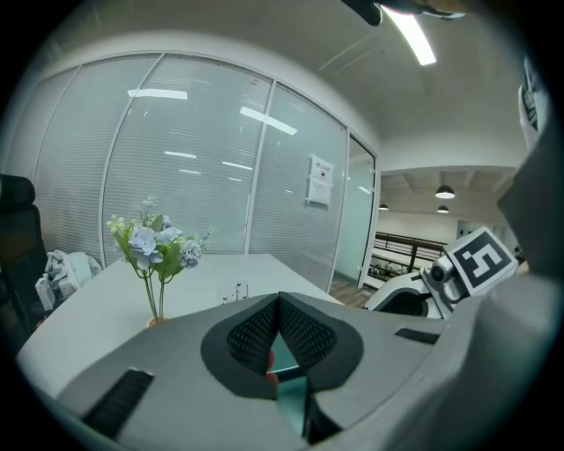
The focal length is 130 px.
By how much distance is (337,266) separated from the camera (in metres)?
1.80

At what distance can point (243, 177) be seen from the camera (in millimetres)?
937

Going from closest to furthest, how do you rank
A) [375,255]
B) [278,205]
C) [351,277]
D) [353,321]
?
1. [353,321]
2. [278,205]
3. [351,277]
4. [375,255]

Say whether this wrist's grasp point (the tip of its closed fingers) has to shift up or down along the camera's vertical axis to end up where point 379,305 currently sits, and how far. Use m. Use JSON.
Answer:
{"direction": "down", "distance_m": 0.046}

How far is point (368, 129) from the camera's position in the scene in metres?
1.80

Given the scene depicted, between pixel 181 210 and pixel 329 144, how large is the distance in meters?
1.58

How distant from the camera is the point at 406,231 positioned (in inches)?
120.92

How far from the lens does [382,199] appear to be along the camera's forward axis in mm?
3609

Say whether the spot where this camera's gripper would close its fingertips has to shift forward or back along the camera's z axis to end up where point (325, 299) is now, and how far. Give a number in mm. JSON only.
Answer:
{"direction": "forward", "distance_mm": 394}

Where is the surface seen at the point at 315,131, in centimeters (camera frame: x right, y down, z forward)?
(36.1, -101.2, 123.7)

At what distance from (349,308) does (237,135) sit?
114.9 cm

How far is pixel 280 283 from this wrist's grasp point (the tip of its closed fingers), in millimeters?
556

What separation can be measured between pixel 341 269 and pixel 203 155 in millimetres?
2131

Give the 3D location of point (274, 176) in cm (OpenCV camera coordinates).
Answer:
(-6.5, -40.7, 106.7)

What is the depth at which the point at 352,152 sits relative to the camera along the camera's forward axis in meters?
1.70

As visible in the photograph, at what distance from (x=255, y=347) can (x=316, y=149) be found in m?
1.54

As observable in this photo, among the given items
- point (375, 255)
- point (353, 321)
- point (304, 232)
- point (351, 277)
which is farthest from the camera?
point (375, 255)

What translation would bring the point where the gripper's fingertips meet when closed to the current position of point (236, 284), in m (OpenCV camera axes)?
(-0.130, 0.106, 0.217)

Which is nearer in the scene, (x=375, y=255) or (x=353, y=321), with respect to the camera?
(x=353, y=321)

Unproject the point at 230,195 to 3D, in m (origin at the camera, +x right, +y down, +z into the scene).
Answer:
(-0.373, -0.212, 0.908)

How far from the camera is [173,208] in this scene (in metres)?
0.72

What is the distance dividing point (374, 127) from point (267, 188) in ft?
8.65

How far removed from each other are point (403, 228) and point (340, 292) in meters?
3.08

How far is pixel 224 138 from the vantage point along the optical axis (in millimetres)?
825

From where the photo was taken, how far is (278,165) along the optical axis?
1.07 meters

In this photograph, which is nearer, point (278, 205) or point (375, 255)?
point (278, 205)
